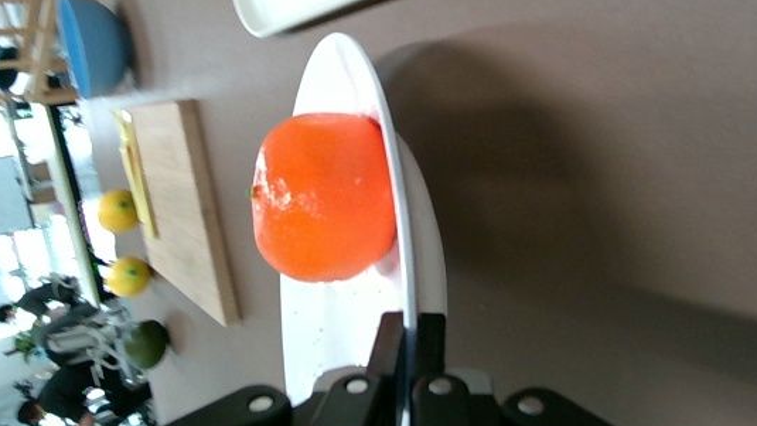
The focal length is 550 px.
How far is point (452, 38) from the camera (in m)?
0.24
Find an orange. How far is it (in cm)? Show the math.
Pixel: (321, 194)
Endpoints: (312, 113), (330, 280)
Apparent size = sqrt((330 - 312)**2 + (280 - 113)**2) = 168 px
Real size ~ 6.4 cm
Distance = focal length * real size / apparent size = 550 * 6.4 / 168 = 21.0 cm
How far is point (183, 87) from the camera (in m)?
0.55
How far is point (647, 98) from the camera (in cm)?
17.5
